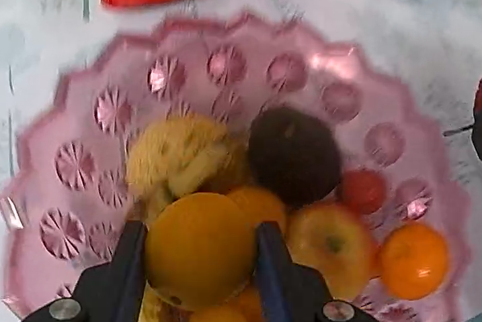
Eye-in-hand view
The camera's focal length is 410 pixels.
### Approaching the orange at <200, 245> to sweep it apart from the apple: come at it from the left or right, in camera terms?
right

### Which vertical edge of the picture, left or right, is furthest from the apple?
left

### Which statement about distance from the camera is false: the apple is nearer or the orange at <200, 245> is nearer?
the apple is nearer

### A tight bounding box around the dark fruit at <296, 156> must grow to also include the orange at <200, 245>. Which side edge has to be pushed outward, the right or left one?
left

